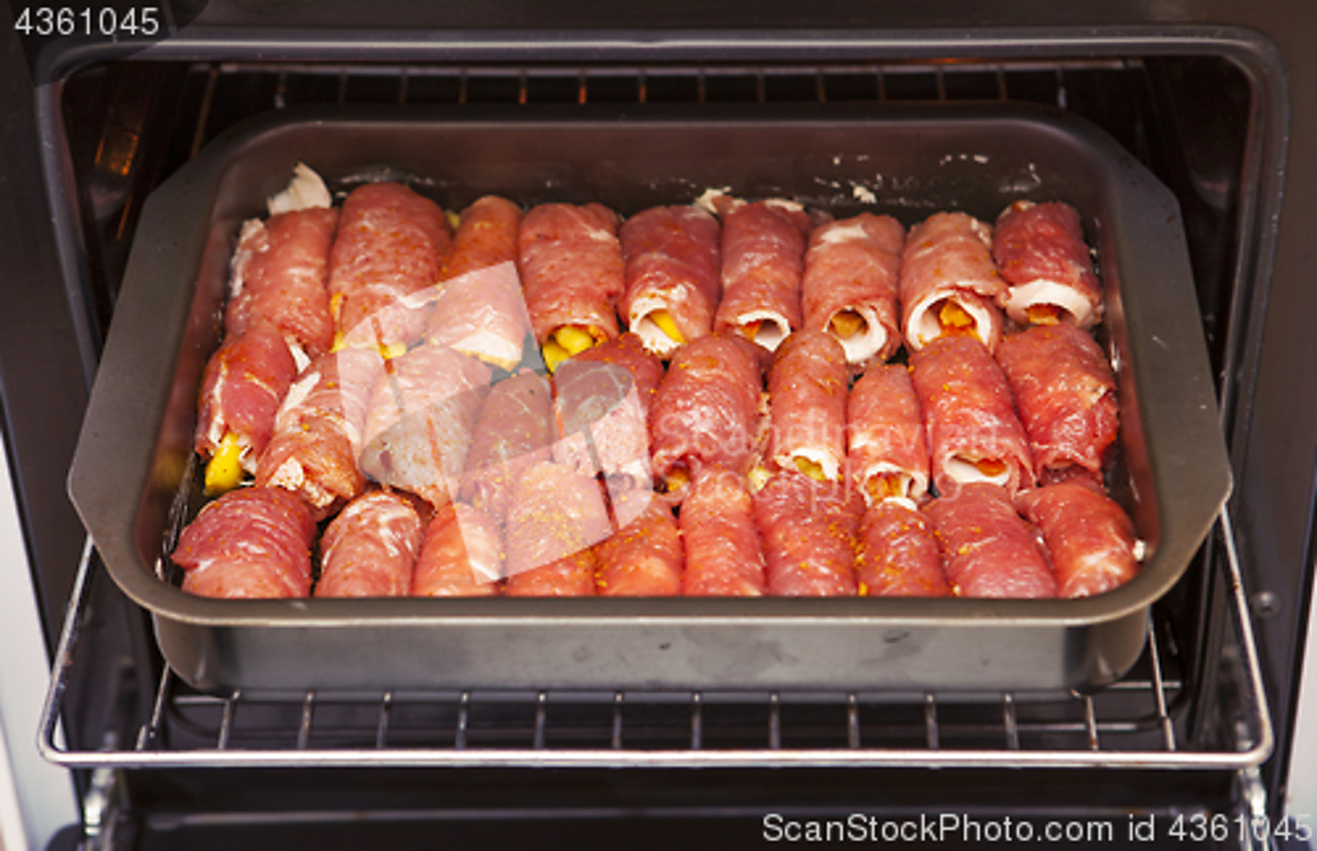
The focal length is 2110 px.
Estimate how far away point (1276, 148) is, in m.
0.674
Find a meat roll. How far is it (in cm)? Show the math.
Pixel: (288, 270)
Endpoints: (298, 367), (301, 167)
Size in pixels = √((301 - 298)² + (367 - 167)²) = 200 px
True size ≈ 7.6 cm
Distance from the camera = focal length · true size / size in pixels = 2110 · 7.6 / 200 = 80.2 cm
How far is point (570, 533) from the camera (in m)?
0.718
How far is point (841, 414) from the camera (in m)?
0.765
